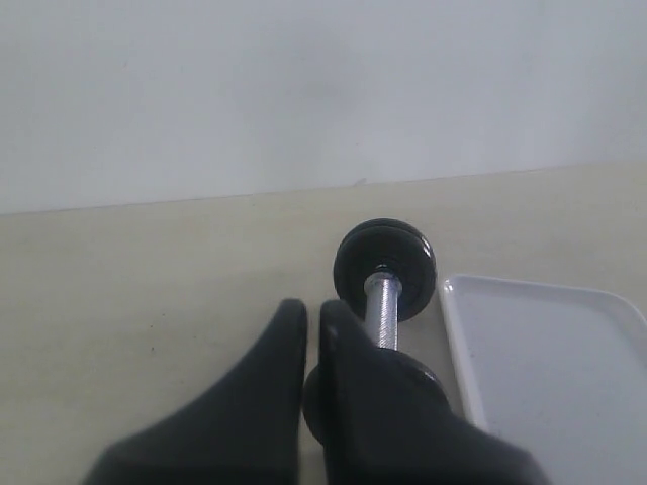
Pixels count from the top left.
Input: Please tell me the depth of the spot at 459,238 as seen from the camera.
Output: Roughly 59.7 cm.
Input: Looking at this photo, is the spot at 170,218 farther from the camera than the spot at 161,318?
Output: Yes.
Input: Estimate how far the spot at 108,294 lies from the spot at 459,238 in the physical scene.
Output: Roughly 39.0 cm.
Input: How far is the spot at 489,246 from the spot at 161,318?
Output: Roughly 37.2 cm.
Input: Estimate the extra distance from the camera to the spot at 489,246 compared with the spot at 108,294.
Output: Roughly 11.0 cm.
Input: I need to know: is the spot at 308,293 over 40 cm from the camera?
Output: Yes.
